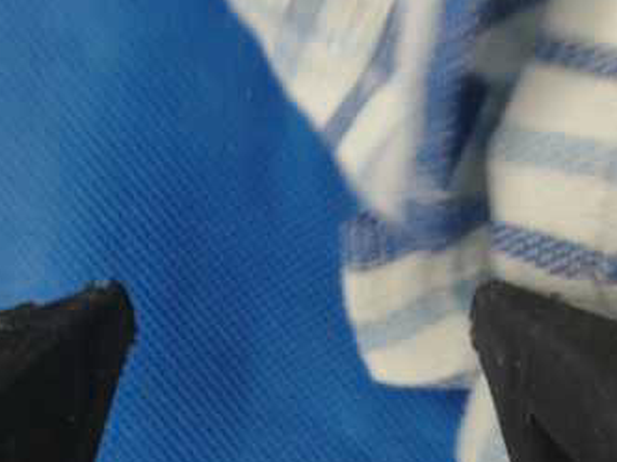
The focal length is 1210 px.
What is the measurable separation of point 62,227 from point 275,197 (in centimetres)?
3.4

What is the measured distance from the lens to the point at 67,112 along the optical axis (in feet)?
0.636

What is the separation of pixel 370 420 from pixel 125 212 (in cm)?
5.1

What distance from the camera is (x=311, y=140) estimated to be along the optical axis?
191 millimetres

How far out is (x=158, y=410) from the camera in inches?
7.46

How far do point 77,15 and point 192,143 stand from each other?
27mm

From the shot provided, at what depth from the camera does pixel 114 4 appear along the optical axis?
7.63 inches

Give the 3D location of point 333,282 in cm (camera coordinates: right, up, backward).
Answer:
(0.4, -0.8, -19.0)

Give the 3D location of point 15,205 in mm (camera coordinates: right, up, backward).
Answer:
(-47, 4, -193)

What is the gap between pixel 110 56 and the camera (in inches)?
7.64

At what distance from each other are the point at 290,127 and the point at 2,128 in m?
0.046

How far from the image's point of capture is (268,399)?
189 mm

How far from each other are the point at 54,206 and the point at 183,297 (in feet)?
0.083

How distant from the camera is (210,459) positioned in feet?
0.620

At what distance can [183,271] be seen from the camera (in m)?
0.192

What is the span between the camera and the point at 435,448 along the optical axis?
0.615 feet

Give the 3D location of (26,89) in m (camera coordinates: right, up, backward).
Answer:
(-0.045, 0.023, -0.194)

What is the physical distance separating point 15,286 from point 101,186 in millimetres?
21
